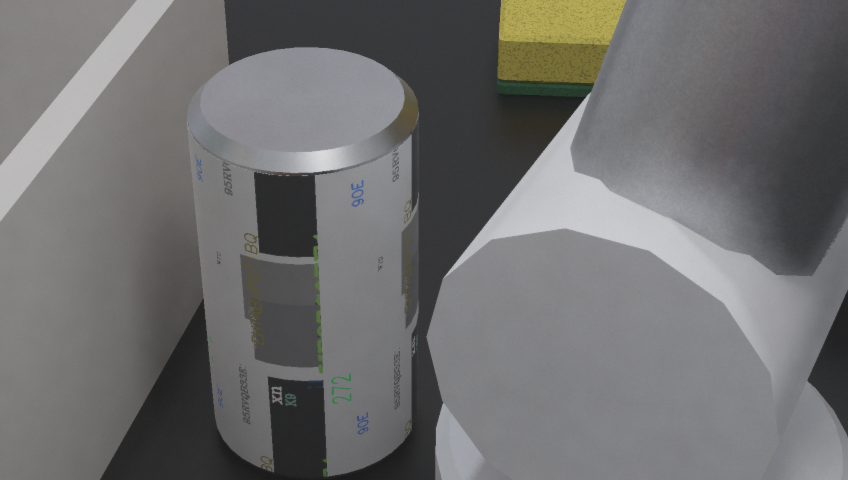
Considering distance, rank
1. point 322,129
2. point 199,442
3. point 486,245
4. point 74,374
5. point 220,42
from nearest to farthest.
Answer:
point 486,245 → point 322,129 → point 74,374 → point 199,442 → point 220,42

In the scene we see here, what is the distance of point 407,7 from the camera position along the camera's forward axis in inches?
30.02

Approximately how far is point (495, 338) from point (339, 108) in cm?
8.7

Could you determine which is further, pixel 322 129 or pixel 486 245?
pixel 322 129

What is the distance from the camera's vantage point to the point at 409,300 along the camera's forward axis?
1.590ft

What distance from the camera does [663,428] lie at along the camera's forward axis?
15.72 inches

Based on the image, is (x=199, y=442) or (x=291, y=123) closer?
(x=291, y=123)

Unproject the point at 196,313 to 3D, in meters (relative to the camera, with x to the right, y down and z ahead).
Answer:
(-0.081, 0.026, 0.574)

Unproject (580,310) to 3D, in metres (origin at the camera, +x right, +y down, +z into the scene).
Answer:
(0.038, 0.017, 0.391)

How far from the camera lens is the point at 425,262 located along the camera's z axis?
59.9 cm

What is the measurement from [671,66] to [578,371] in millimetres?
83

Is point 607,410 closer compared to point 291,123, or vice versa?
point 607,410

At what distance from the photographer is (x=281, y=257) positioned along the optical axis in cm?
45.1

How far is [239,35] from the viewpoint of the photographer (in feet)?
2.426

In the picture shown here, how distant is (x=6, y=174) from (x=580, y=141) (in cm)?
15.2

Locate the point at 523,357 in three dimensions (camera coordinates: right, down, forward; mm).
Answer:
(25, 30, 408)

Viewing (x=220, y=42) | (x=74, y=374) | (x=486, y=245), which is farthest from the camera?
(x=220, y=42)

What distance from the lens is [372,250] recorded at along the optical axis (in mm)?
457

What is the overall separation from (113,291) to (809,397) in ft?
0.702

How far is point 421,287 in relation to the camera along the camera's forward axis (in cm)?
58.7

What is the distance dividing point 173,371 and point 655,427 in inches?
8.08

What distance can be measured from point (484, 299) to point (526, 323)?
0.040ft

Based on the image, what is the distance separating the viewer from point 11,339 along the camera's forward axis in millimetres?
428
